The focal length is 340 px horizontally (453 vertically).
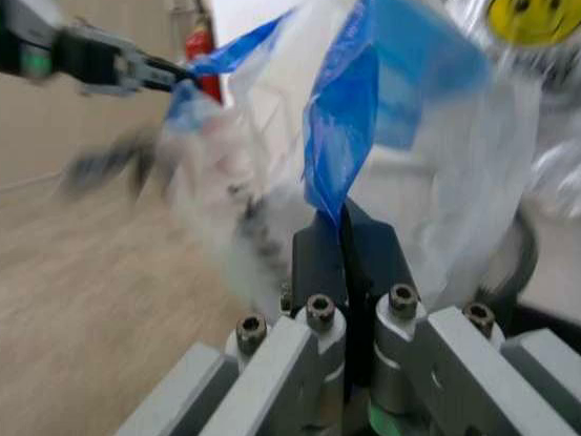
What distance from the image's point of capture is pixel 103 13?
7.019ft

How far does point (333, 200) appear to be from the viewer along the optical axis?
0.121 meters

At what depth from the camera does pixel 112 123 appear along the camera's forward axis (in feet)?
7.470

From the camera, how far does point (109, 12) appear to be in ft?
7.093

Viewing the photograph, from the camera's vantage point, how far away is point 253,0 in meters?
0.797

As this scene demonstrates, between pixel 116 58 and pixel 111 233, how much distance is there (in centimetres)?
97.1

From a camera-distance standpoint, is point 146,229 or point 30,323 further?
point 146,229

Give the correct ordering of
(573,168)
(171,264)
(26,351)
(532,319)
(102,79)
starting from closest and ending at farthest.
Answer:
(102,79) < (573,168) < (532,319) < (26,351) < (171,264)

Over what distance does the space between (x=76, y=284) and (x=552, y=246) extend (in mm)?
1025

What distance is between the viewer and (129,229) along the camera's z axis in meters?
1.140

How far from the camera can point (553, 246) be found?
1.478 ft

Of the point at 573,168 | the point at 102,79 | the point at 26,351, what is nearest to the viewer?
the point at 102,79

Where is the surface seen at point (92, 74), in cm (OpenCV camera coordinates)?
(-16.2, -8.9, 28.3)

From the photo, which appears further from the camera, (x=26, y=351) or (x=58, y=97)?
(x=58, y=97)

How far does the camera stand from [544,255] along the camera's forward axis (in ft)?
1.530

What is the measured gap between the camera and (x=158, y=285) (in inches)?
32.82

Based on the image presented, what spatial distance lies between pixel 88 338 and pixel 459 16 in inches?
31.00

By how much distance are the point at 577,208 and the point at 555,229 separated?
1.60 inches

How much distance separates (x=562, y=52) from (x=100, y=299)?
3.036ft

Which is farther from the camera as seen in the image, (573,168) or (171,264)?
(171,264)

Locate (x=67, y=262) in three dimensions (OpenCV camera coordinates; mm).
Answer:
(-656, 98, 1019)

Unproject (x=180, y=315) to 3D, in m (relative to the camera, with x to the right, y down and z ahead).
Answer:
(-0.230, 0.153, 0.722)

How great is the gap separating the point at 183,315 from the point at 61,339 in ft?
0.825
